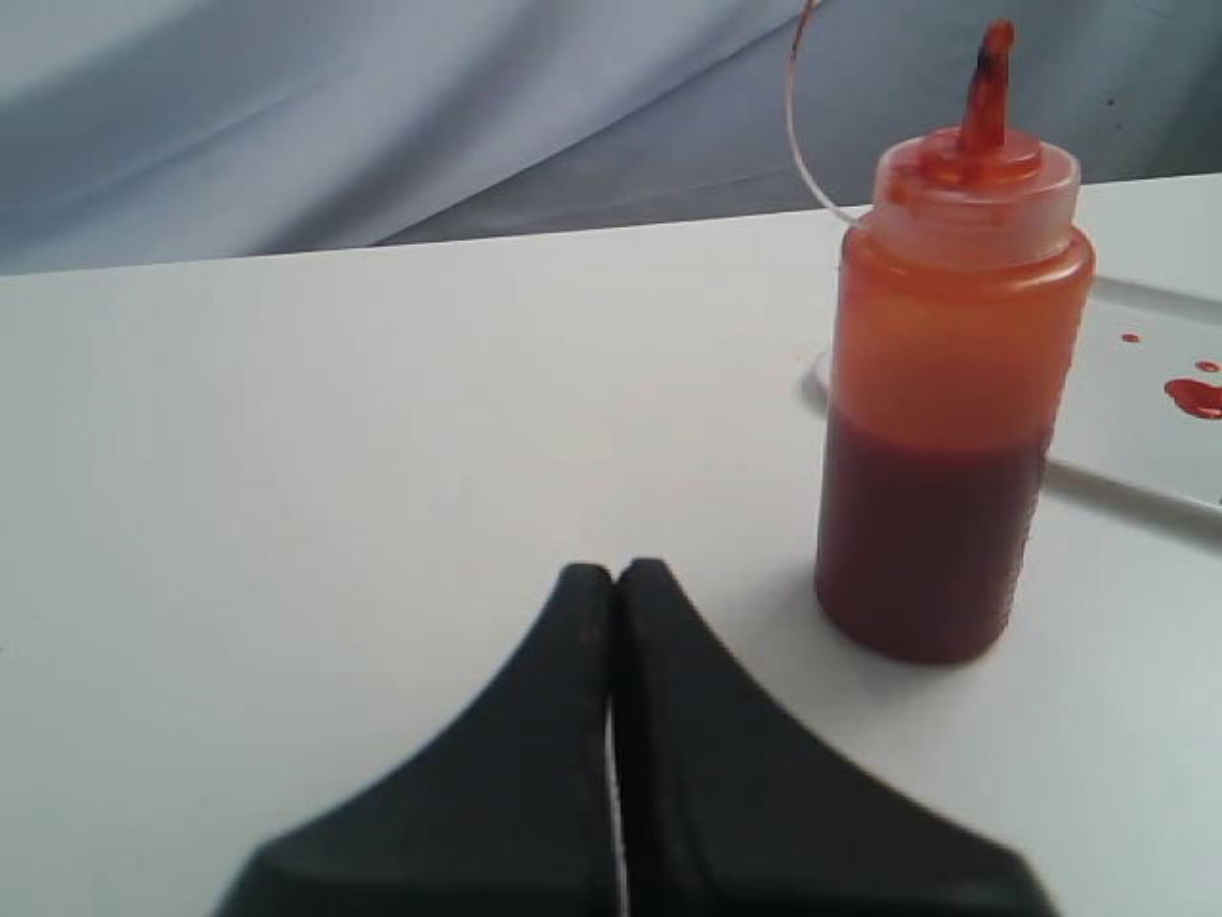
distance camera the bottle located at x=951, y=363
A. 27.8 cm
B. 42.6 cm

A.

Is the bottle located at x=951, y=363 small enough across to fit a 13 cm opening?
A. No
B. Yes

B.

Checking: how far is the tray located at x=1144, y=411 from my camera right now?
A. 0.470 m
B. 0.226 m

A.

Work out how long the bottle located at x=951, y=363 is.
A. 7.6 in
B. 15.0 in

A.

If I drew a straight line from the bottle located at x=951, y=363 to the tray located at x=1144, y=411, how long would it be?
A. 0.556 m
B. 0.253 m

B.

